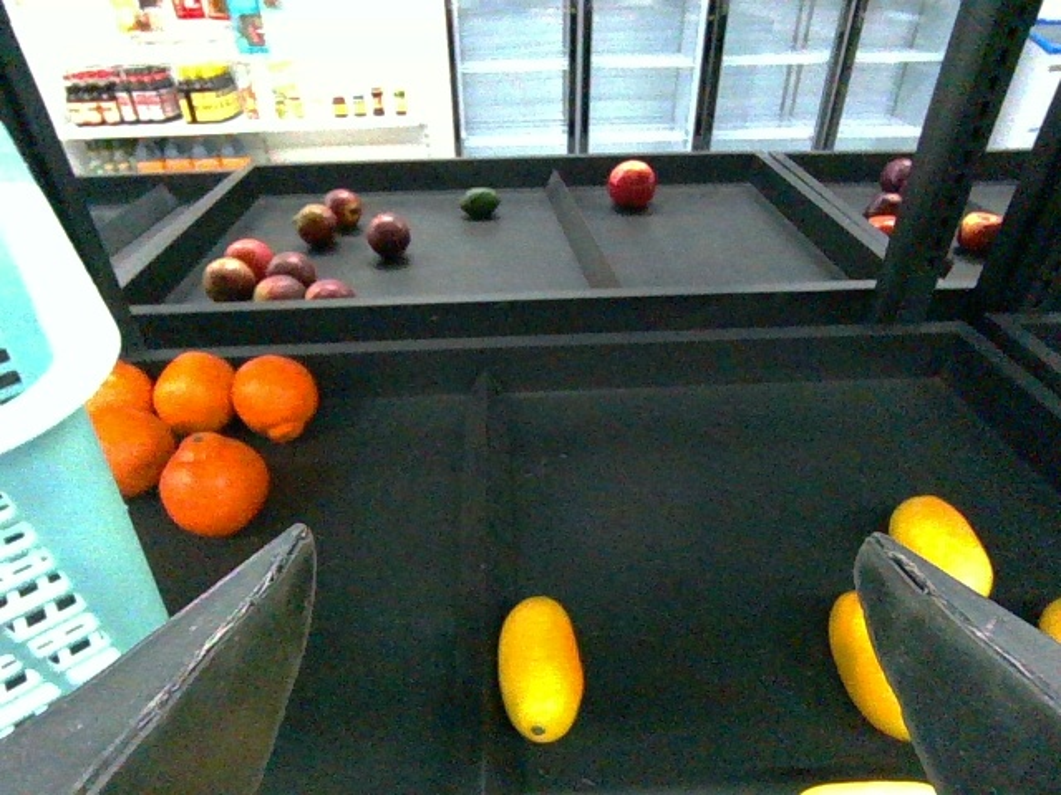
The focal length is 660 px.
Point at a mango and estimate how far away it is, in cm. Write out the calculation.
Location: (539, 666)
Edge pixels: (541, 597), (541, 744)
Span in pixels = 744 - 597 = 147 px
True span: about 10.7 cm
Distance from the camera = focal length * true span / span in pixels = 660 * 10.7 / 147 = 48.0 cm
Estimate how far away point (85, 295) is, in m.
0.259
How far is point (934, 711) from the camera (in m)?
0.084
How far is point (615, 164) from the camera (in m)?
1.518
